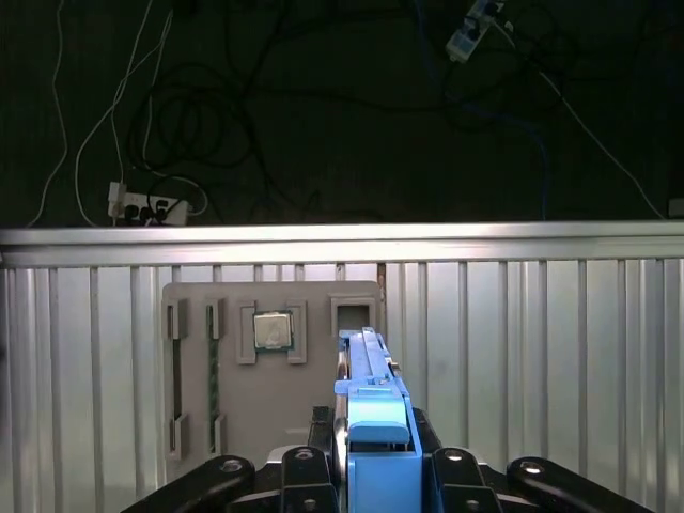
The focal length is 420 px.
* **depth to the disk seen at (370, 374):** 0.16 m
* **measured depth of the grey fixture tray seen at (271, 426):** 0.41 m
* **depth to the point at (392, 311):** 0.42 m
* **viewer distance to the point at (393, 207):** 1.25 m
* **distance the disk seen at (370, 374) to the grey fixture tray seen at (271, 426):** 0.28 m
* **how much farther the point at (374, 152) is than the point at (221, 364):** 0.85 m
* **the point at (499, 118)/the point at (486, 444) closer to camera:** the point at (486, 444)
* **depth at the point at (594, 160):** 1.27 m
